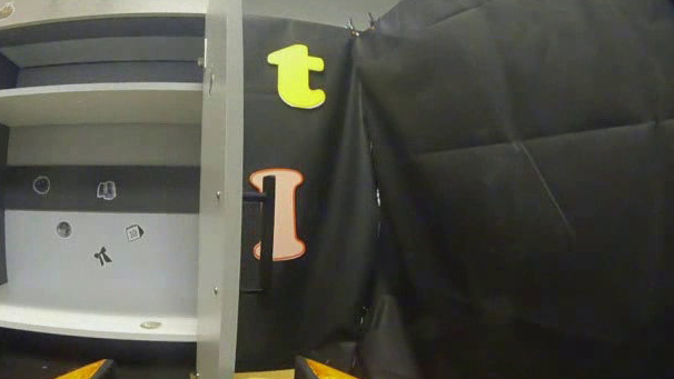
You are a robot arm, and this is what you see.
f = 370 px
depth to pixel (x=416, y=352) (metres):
0.90
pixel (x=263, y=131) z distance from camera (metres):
1.05
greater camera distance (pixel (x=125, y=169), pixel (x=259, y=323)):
pixel (x=259, y=323)
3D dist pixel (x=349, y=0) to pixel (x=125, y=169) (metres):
1.18
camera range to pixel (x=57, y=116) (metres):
0.49
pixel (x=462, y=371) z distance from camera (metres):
0.74
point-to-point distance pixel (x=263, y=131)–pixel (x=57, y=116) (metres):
0.63
